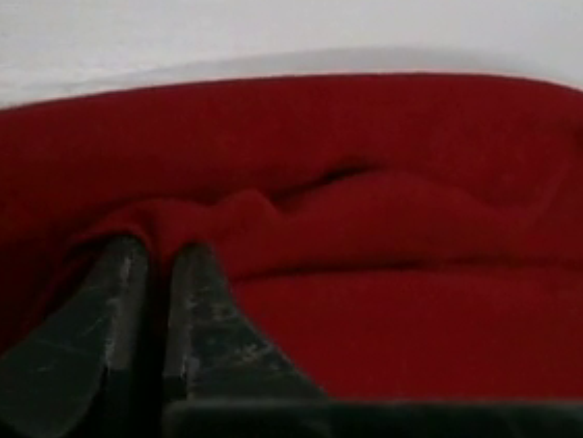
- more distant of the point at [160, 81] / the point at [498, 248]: the point at [498, 248]
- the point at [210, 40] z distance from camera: 6.9 inches
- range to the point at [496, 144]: 8.5 inches
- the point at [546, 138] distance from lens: 9.0 inches
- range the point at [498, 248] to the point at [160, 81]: 4.0 inches
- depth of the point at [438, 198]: 7.8 inches
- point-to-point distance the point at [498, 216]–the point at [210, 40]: 3.5 inches
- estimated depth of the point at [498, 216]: 8.4 inches
